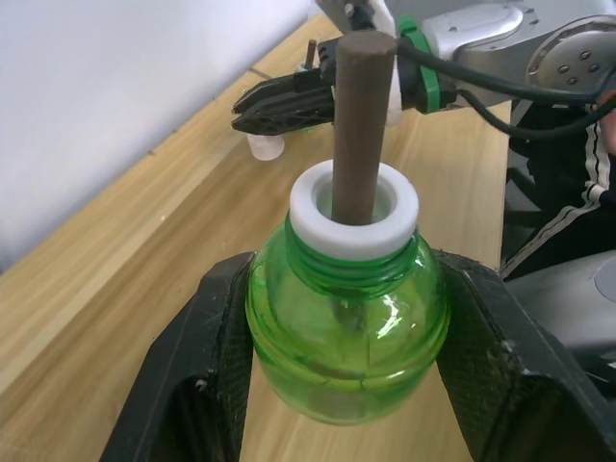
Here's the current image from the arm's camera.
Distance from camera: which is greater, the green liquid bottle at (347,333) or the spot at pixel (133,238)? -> the spot at pixel (133,238)
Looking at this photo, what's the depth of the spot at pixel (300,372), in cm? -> about 7.1cm
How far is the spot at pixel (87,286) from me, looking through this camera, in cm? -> about 22.1cm
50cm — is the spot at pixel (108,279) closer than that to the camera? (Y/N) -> Y
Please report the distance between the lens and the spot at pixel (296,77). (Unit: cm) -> about 26.0cm
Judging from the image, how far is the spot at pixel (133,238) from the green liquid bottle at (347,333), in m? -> about 0.218m
